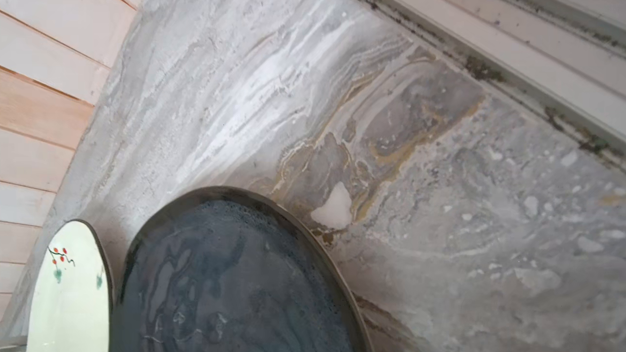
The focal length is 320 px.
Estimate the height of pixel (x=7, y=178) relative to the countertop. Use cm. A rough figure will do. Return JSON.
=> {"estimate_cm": 5}
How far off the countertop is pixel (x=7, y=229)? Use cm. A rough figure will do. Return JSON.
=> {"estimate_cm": 3}
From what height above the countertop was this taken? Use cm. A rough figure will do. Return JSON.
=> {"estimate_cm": 13}
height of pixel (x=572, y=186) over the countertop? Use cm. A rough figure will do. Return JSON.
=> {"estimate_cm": 0}
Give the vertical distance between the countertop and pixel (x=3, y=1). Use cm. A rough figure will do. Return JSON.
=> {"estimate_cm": 9}
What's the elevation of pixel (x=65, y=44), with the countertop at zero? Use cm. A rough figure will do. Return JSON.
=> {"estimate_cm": 4}
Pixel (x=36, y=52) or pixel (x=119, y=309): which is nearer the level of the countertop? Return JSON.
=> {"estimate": "pixel (x=119, y=309)"}
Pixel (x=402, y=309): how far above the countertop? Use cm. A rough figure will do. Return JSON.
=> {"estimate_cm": 0}
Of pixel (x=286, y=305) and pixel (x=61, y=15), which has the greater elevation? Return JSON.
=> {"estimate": "pixel (x=61, y=15)"}
